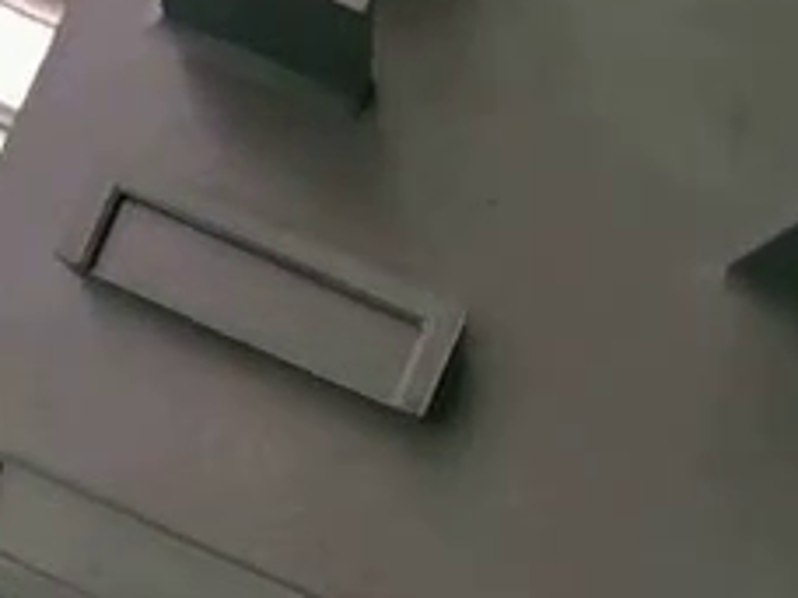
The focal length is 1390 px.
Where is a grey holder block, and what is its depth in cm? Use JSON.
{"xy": [271, 292], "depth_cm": 20.1}
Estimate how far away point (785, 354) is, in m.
0.208
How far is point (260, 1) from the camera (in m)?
0.185
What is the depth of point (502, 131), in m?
0.210
